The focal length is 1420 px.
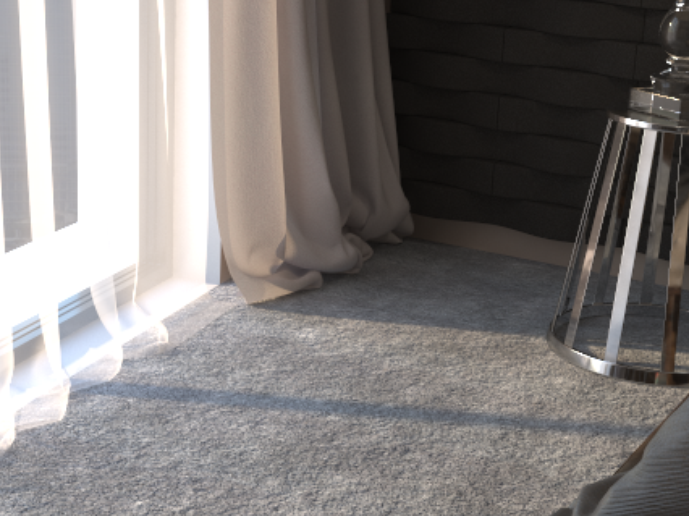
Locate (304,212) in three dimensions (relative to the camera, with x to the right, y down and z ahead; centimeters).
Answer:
(-11, -12, 388)

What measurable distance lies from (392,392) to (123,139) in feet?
2.68

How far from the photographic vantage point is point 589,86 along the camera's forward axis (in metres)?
4.01

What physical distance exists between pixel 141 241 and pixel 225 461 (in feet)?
2.53

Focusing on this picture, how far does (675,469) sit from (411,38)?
2.63 metres

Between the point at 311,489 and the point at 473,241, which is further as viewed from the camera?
the point at 473,241

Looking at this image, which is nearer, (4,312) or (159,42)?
(4,312)

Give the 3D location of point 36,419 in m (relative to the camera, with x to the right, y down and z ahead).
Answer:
(-0.63, 0.33, 2.97)

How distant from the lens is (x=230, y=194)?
371 cm

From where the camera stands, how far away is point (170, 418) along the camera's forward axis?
9.91ft

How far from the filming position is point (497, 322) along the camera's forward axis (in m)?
3.72

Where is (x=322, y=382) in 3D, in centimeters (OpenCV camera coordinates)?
(-5, 28, 325)

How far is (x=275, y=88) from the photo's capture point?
366 centimetres

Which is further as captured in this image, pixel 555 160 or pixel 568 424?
pixel 555 160

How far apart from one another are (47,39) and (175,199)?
2.42 feet

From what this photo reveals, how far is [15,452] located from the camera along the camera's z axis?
9.27 feet

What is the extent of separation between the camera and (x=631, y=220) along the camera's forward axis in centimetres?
332

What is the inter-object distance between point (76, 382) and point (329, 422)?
0.58 m

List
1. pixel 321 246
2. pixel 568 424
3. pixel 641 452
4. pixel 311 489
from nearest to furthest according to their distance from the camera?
pixel 641 452
pixel 311 489
pixel 568 424
pixel 321 246

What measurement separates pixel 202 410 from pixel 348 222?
1.24 m

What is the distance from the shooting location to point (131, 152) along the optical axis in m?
3.19

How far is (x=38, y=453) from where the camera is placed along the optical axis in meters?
2.82

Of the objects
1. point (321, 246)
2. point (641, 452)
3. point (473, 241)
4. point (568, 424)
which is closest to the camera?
point (641, 452)
